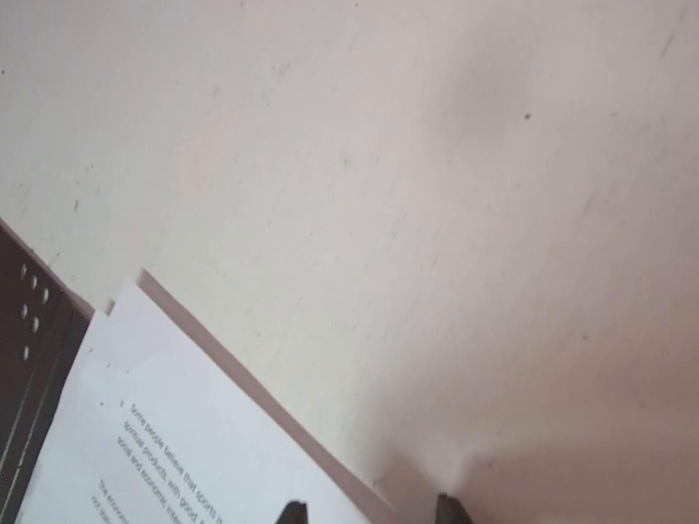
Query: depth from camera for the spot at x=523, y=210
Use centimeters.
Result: About 9.8 cm.
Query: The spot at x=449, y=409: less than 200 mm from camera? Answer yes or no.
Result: Yes.
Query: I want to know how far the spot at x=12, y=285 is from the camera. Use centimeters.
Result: Its depth is about 23.5 cm.
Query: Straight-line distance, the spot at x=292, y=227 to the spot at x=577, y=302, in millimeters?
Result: roughly 84 mm
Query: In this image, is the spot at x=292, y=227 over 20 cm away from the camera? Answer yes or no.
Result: No.
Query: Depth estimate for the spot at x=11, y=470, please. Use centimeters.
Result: I'd say 20.4 cm.
